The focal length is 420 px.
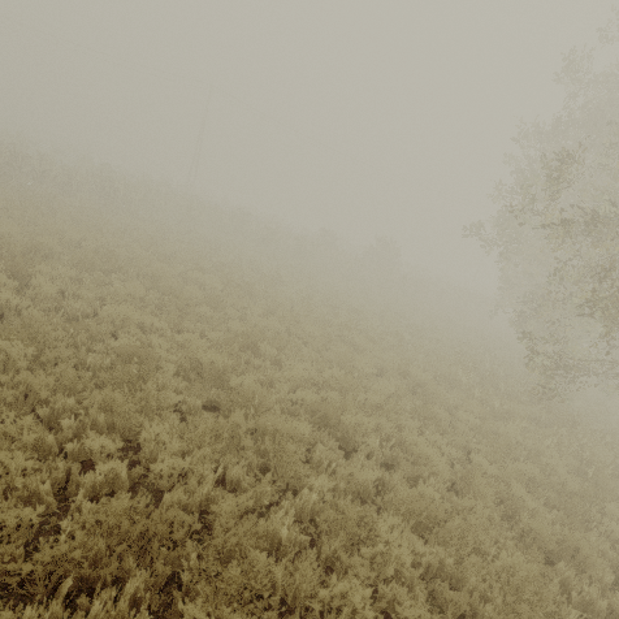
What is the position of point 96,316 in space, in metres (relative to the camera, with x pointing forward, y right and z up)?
(9.61, -4.72, -0.18)

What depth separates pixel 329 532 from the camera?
484 centimetres

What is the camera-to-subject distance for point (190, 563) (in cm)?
380

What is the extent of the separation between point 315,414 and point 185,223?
1969 centimetres

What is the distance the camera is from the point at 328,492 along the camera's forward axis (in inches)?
226

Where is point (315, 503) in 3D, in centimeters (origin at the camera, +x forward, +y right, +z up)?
(537, 9, -256)

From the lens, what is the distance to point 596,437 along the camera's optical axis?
10635mm

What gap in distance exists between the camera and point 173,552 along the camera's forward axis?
4.01 m

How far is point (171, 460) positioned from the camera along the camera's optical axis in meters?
4.97

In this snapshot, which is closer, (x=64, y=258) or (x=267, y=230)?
(x=64, y=258)

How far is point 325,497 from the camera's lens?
18.2 ft

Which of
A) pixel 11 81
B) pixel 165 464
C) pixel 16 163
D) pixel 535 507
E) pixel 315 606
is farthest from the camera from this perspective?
pixel 11 81

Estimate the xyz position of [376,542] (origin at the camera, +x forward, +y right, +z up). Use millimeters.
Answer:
(4856, 812, -2813)

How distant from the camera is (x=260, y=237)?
28.4 meters

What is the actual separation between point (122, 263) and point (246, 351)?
20.7 ft

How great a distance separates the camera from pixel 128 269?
12937 millimetres

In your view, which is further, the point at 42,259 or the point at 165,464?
the point at 42,259

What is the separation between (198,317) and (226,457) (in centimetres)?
529

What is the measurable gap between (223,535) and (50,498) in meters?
1.80

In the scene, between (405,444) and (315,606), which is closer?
(315,606)

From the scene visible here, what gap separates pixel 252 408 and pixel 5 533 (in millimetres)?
3593

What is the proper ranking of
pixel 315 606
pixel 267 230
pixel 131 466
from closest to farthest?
pixel 315 606, pixel 131 466, pixel 267 230

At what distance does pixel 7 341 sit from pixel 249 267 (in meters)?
13.4
